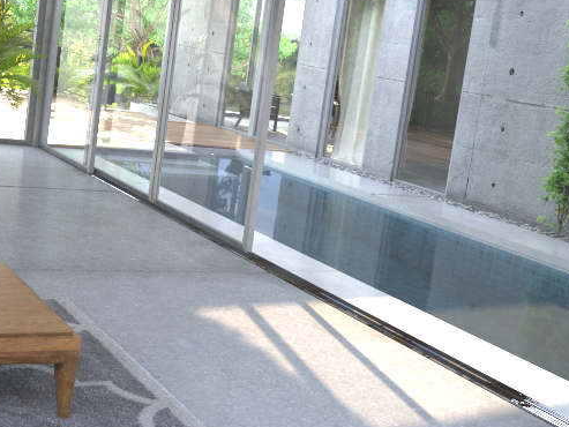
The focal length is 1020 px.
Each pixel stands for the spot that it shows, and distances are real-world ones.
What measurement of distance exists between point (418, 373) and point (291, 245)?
10.7ft

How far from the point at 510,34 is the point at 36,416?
8.47 metres

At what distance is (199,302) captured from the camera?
5930mm

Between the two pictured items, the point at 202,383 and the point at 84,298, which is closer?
the point at 202,383

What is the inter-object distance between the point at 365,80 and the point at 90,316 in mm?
8846

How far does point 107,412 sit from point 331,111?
34.7 feet

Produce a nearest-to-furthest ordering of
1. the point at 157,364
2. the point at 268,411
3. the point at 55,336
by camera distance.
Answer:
the point at 55,336 < the point at 268,411 < the point at 157,364

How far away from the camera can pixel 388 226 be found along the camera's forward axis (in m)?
9.94

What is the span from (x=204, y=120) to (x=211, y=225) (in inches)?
33.9

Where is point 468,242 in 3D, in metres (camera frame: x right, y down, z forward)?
(1.71, 0.27, 9.66)

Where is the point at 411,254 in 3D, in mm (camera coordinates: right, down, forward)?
(1066, 343, 8686)

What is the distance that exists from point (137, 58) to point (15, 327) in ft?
19.4

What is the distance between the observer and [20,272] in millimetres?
6023

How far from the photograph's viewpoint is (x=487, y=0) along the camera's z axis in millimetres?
11491

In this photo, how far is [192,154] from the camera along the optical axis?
27.4 ft

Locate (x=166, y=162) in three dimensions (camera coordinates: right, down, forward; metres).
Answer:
(-1.02, -0.44, 8.79)

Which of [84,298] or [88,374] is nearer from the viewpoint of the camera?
[88,374]

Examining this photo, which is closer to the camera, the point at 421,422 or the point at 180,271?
the point at 421,422

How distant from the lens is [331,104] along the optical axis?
46.9 ft

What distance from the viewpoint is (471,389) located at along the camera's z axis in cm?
506

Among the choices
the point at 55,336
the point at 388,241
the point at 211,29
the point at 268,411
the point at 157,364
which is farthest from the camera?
the point at 388,241

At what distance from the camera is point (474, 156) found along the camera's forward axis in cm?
1159

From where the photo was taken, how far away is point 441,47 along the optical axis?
40.3ft
